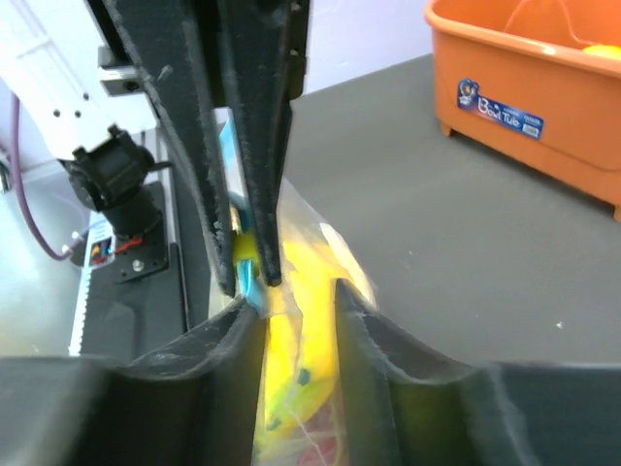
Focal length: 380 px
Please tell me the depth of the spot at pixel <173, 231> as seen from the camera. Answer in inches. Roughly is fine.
21 inches.
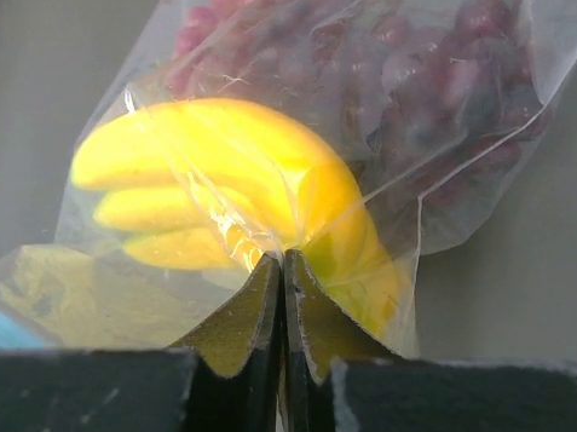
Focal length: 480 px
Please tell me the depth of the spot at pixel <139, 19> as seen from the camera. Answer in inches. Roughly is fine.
14 inches.
